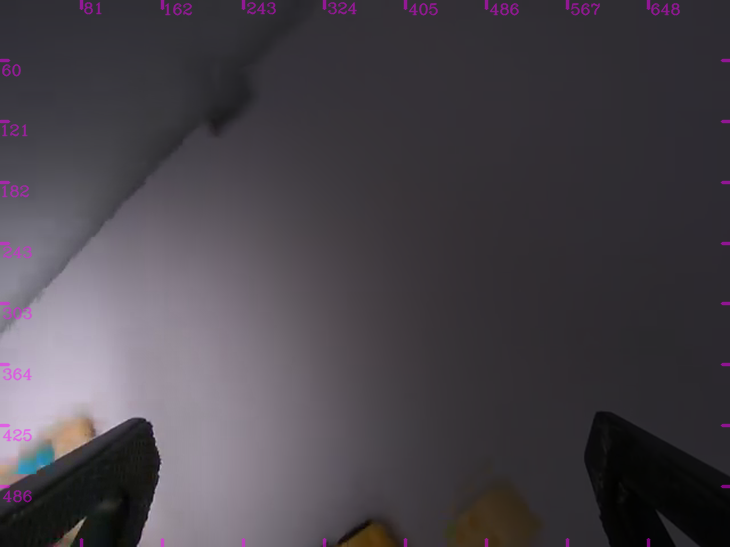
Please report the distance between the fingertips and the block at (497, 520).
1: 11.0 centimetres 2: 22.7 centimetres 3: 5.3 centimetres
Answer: 2
